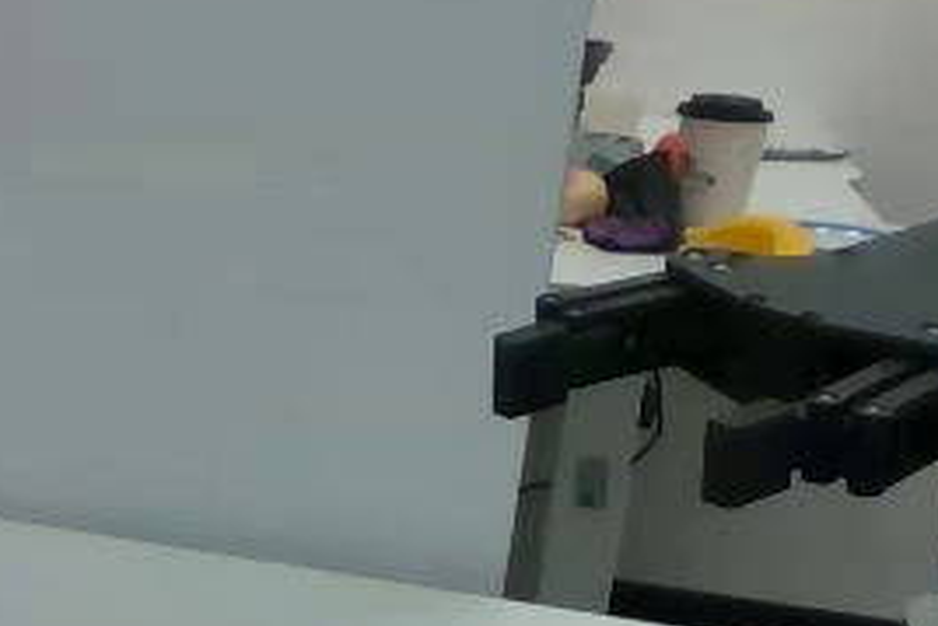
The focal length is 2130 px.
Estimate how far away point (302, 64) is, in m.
0.842
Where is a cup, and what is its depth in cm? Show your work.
Pixel: (726, 131)
Opposite edges: (726, 96), (726, 218)
Span in pixels = 218 - 96 = 122 px
Actual span ≈ 11.0 cm
Depth = focal length * actual span / span in pixels = 2130 * 11.0 / 122 = 192.0 cm
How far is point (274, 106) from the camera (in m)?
0.849
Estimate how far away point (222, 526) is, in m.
0.907
